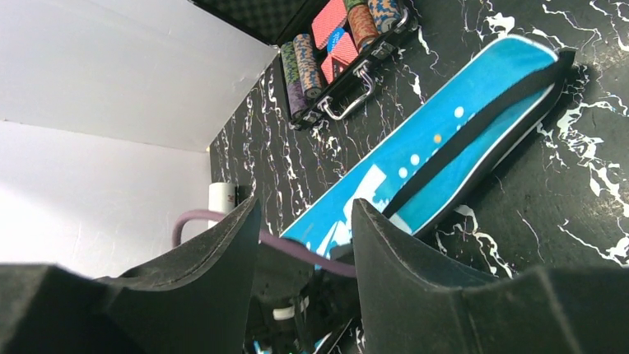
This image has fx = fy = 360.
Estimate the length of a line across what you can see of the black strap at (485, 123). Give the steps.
Real size: about 22.8 cm
Edge pixels: (395, 194), (574, 55)
Size in pixels = sqrt((574 - 395)^2 + (194 - 55)^2) = 227 px
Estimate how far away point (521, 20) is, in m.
0.389
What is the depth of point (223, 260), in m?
0.085
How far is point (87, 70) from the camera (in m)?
0.818
